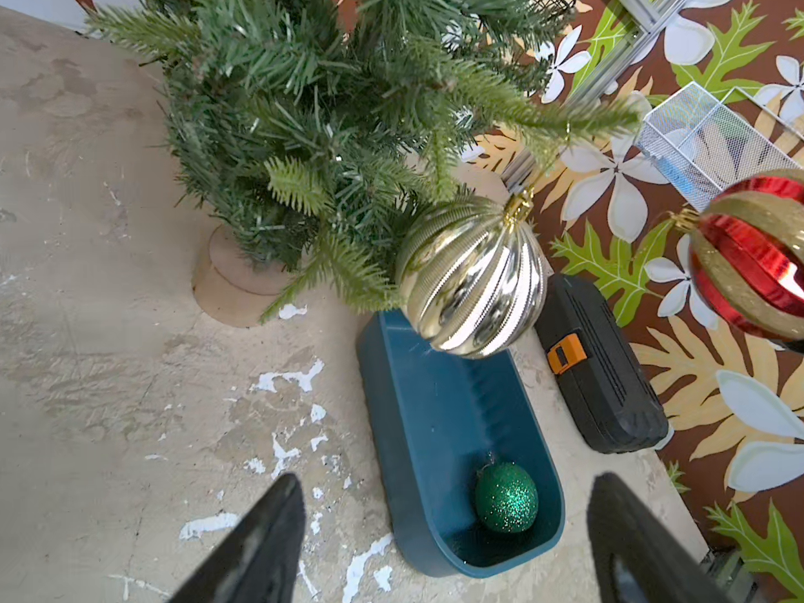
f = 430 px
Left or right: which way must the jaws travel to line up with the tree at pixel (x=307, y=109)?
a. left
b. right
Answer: a
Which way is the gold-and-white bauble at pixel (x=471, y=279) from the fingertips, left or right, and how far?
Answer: 0.4 in right
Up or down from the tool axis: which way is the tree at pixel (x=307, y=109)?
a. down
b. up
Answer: b
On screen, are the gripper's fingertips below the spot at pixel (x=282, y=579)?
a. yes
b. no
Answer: b
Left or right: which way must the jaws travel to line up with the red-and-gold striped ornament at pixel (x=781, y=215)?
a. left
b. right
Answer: b
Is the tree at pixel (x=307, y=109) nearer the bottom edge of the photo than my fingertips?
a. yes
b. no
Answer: b
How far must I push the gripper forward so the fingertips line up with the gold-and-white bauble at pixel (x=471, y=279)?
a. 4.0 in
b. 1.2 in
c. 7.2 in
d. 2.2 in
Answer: a
